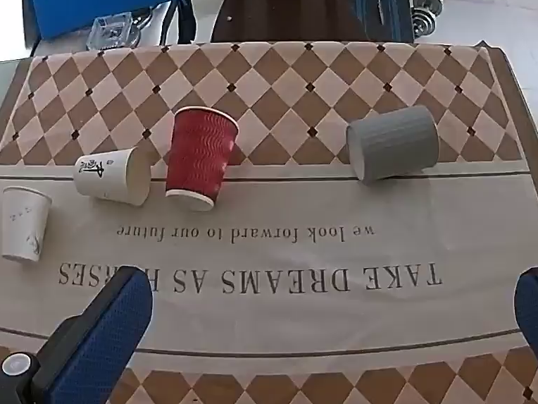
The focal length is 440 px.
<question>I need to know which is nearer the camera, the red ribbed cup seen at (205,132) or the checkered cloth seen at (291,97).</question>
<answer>the red ribbed cup</answer>
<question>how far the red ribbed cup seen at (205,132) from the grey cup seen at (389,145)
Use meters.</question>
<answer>0.226 meters</answer>
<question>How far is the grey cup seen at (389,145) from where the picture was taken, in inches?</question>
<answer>20.9 inches</answer>
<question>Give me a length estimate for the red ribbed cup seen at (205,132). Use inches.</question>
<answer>4.8 inches</answer>
